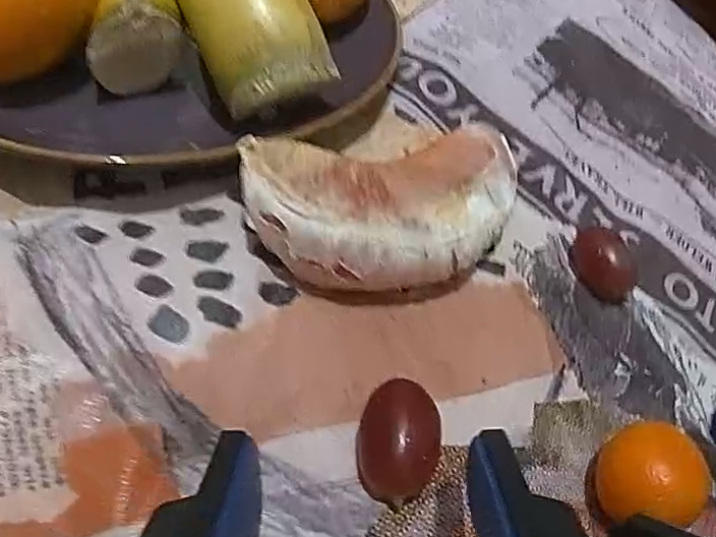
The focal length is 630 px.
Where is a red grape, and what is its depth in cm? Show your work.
Position in the image: (399, 437)
Edge pixels: (379, 502), (418, 384)
Apparent size = √((418 - 379)² + (502 - 384)²) = 124 px
Real size ≈ 2.9 cm
Distance from the camera = focal length × real size / apparent size = 630 × 2.9 / 124 = 14.7 cm
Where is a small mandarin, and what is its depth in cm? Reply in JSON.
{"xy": [653, 473], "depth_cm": 14.5}
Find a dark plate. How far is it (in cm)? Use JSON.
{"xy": [61, 122], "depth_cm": 17.7}
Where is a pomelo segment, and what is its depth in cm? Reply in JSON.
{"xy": [376, 219], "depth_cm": 16.8}
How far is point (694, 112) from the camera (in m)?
0.284
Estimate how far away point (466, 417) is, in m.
0.163
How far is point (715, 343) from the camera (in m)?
0.208
